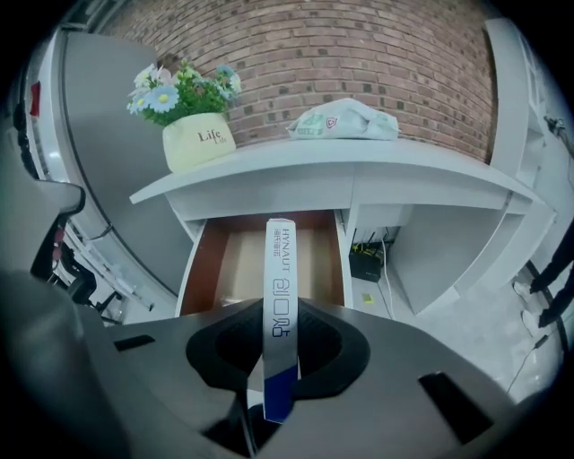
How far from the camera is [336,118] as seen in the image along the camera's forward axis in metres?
0.151

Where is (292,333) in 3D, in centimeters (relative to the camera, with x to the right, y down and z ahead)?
(0.5, 7.6, 8.6)

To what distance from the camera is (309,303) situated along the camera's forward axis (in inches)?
3.55

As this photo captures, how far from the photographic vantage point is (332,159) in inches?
3.59

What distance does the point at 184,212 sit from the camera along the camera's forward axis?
0.213 metres

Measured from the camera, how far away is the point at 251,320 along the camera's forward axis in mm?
81

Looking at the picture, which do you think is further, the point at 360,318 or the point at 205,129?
the point at 205,129

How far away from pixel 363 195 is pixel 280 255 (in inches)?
5.41

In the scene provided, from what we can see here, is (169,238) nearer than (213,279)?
No

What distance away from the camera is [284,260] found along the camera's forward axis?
102mm

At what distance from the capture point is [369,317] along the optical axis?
61mm

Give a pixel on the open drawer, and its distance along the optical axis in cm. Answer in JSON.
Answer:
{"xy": [199, 268], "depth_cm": 25.6}

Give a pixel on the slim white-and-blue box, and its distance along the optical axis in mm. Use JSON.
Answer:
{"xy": [280, 261], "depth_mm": 102}

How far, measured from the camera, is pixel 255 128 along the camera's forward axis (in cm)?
54.4

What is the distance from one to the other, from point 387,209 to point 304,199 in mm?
650

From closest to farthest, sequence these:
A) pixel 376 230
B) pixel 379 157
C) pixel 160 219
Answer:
pixel 379 157 → pixel 160 219 → pixel 376 230

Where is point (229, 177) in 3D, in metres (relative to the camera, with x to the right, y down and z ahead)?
(-0.073, -0.067, 0.160)

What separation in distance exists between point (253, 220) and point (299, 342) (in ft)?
0.962

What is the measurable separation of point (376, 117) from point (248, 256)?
372 millimetres
